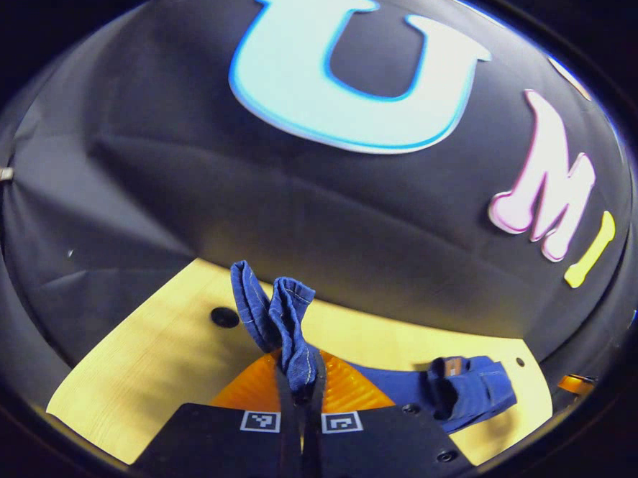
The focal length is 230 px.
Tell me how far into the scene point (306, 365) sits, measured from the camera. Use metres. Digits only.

0.100

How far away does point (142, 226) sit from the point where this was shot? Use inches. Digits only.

13.2

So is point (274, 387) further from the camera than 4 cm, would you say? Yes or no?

yes

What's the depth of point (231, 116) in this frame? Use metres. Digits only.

0.234

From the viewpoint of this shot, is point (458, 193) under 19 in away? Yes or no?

yes

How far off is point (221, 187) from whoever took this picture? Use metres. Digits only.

0.312

